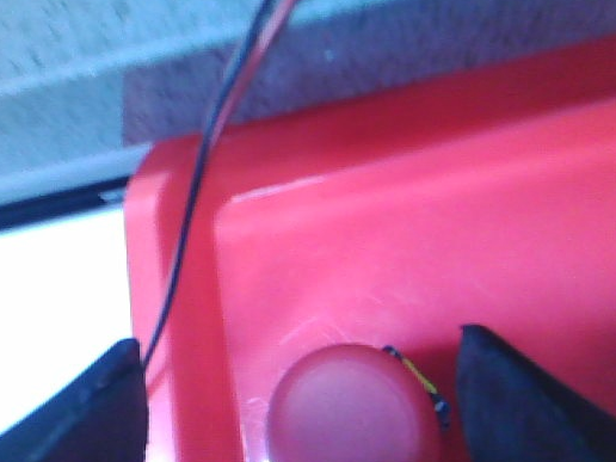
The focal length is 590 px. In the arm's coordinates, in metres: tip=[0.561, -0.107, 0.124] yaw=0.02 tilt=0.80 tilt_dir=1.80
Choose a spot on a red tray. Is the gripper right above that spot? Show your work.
Red tray: at (504, 197)
Going straight down, the gripper lands at: (325, 389)
Offset right in the picture ≈ 0.056 m
Offset up in the picture ≈ 0.075 m
Picture right, in the arm's axes = (cos(yaw), sin(yaw)) = (cos(0.02), sin(0.02)) = (1.000, 0.020)
Picture up, in the arm's axes = (-sin(yaw), cos(yaw)) = (-0.020, 1.000)
Move = offset right × picture right + offset up × picture up = 0.056 × (1.000, 0.020) + 0.075 × (-0.020, 1.000) = (0.054, 0.076) m
Goal = tip + move = (0.561, -0.107) + (0.054, 0.076) = (0.615, -0.031) m
Length of the move = √(0.054² + 0.076²) = 0.093 m
Lined up (within 0.02 m)? 0.093 ≥ 0.02, so no
